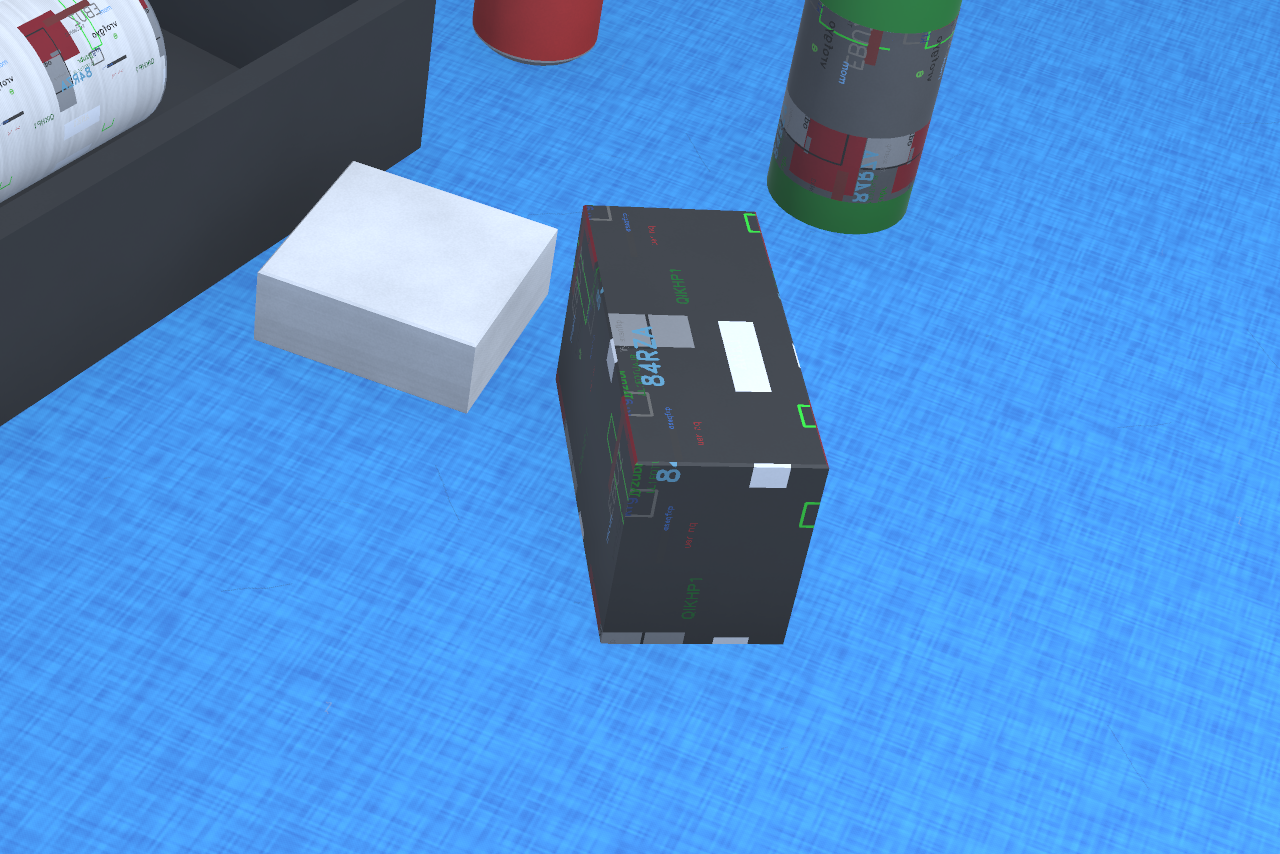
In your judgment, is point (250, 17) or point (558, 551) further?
point (250, 17)

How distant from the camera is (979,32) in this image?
3.569ft

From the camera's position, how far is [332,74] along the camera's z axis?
2.872 ft

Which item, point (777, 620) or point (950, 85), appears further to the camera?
point (950, 85)

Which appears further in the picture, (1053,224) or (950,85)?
(950,85)

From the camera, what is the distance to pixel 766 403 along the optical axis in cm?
74.5

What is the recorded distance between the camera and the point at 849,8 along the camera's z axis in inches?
35.22

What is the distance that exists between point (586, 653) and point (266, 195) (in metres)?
0.22

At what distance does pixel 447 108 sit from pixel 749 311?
0.25 meters

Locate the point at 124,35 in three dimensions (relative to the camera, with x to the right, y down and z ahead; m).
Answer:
(-0.185, -0.140, 0.877)

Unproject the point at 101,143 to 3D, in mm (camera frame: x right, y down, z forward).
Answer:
(-198, -104, 899)

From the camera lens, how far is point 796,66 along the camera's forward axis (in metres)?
0.93

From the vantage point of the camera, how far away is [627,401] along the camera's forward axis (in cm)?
73.6

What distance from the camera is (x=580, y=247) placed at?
815mm

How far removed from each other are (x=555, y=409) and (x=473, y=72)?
0.695ft

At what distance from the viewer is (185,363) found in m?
0.84

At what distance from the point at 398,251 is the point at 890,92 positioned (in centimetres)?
19.8
